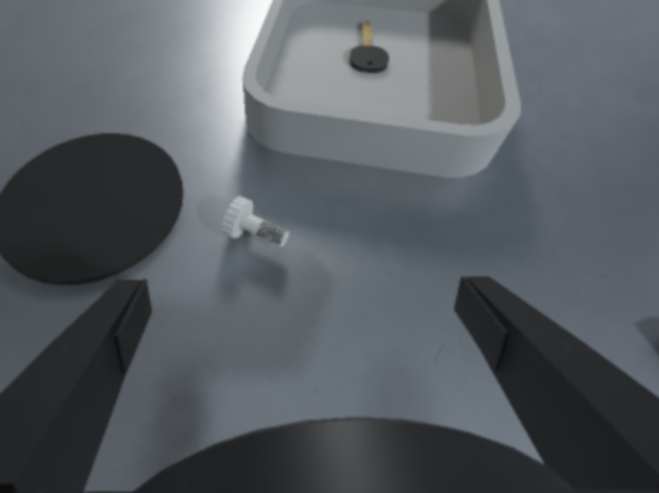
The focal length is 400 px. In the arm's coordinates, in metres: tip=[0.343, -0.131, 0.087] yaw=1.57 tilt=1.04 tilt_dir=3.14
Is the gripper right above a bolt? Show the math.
Bolt: at (243, 219)
Going straight down, the gripper lands at: (296, 340)
Gap right in the picture ≈ -0.023 m
Gap up in the picture ≈ 0.052 m
Picture right, in the arm's axes = (cos(yaw), sin(yaw)) = (cos(1.57), sin(1.57)) = (0.001, 1.000)
Picture up, in the arm's axes = (-sin(yaw), cos(yaw)) = (-1.000, 0.001)
Move = gap right × picture right + gap up × picture up = -0.023 × (0.001, 1.000) + 0.052 × (-1.000, 0.001) = (-0.052, -0.023) m
New position = tip + move = (0.343, -0.131) + (-0.052, -0.023) = (0.291, -0.154) m
Distance to move = √((-0.052)² + (-0.023)²) = 0.057 m
Lined up (within 0.02 m)? 0.057 ≥ 0.02, so no
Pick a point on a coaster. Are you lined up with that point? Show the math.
Coaster: at (87, 208)
Going straight down, the gripper lands at: (296, 340)
Gap right in the picture ≈ -0.102 m
Gap up in the picture ≈ 0.065 m
Picture right, in the arm's axes = (cos(yaw), sin(yaw)) = (cos(1.57), sin(1.57)) = (0.001, 1.000)
Picture up, in the arm's axes = (-sin(yaw), cos(yaw)) = (-1.000, 0.001)
Move = gap right × picture right + gap up × picture up = -0.102 × (0.001, 1.000) + 0.065 × (-1.000, 0.001) = (-0.065, -0.102) m
New position = tip + move = (0.343, -0.131) + (-0.065, -0.102) = (0.278, -0.233) m
Distance to move = √((-0.065)² + (-0.102)²) = 0.121 m
Lined up (within 0.02 m)? 0.121 ≥ 0.02, so no
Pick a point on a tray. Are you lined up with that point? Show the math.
Tray: at (419, 79)
Going straight down, the gripper lands at: (296, 340)
Gap right in the picture ≈ 0.086 m
Gap up in the picture ≈ 0.167 m
Picture right, in the arm's axes = (cos(yaw), sin(yaw)) = (cos(1.57), sin(1.57)) = (0.001, 1.000)
Picture up, in the arm's axes = (-sin(yaw), cos(yaw)) = (-1.000, 0.001)
Move = gap right × picture right + gap up × picture up = 0.086 × (0.001, 1.000) + 0.167 × (-1.000, 0.001) = (-0.167, 0.086) m
New position = tip + move = (0.343, -0.131) + (-0.167, 0.086) = (0.176, -0.045) m
Distance to move = √((-0.167)² + 0.086²) = 0.188 m
Lined up (within 0.02 m)? 0.188 ≥ 0.02, so no
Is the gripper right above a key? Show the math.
Key: at (367, 53)
Going straight down, the gripper lands at: (296, 340)
Gap right in the picture ≈ 0.055 m
Gap up in the picture ≈ 0.190 m
Picture right, in the arm's axes = (cos(yaw), sin(yaw)) = (cos(1.57), sin(1.57)) = (0.001, 1.000)
Picture up, in the arm's axes = (-sin(yaw), cos(yaw)) = (-1.000, 0.001)
Move = gap right × picture right + gap up × picture up = 0.055 × (0.001, 1.000) + 0.190 × (-1.000, 0.001) = (-0.190, 0.055) m
New position = tip + move = (0.343, -0.131) + (-0.190, 0.055) = (0.153, -0.076) m
Distance to move = √((-0.190)² + 0.055²) = 0.198 m
Lined up (within 0.02 m)? 0.198 ≥ 0.02, so no
